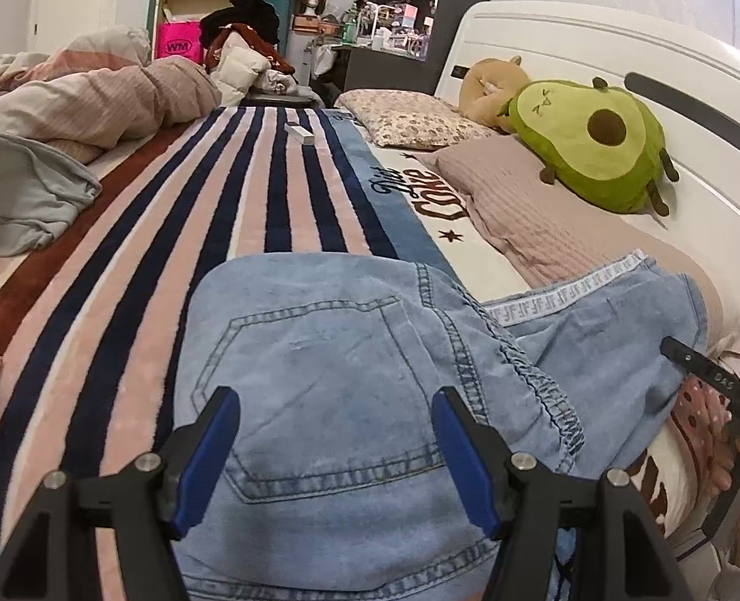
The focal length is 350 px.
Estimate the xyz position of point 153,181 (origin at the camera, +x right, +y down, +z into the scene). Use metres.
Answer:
(-0.365, -0.207, 0.490)

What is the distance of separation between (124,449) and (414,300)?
215mm

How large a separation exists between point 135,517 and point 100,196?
56.5cm

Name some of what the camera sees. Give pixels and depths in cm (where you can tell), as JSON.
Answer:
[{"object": "avocado plush", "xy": [590, 145], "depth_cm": 52.6}, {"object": "small white box", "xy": [299, 133], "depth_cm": 77.8}, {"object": "white headboard", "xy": [625, 65]}, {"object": "tan plush", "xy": [488, 88], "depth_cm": 91.4}, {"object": "striped blanket", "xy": [202, 236], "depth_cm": 38.4}, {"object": "rumpled duvet", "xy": [100, 99], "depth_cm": 45.2}]

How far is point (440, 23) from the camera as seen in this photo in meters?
1.140

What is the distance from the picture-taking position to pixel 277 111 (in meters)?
1.042

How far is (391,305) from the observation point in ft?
0.694

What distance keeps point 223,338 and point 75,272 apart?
26.1 centimetres

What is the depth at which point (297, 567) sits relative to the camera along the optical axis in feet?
0.352

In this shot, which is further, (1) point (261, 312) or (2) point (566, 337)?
(2) point (566, 337)

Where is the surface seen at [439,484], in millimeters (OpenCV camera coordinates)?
(33, 83, 141)

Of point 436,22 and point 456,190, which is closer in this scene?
point 456,190

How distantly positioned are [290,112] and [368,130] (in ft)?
1.085

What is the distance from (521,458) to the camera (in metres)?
0.078

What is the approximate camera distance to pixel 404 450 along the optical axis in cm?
14.8

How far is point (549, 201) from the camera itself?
50.7cm

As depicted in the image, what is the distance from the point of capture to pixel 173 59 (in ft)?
2.210

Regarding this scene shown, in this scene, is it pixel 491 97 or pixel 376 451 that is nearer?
pixel 376 451
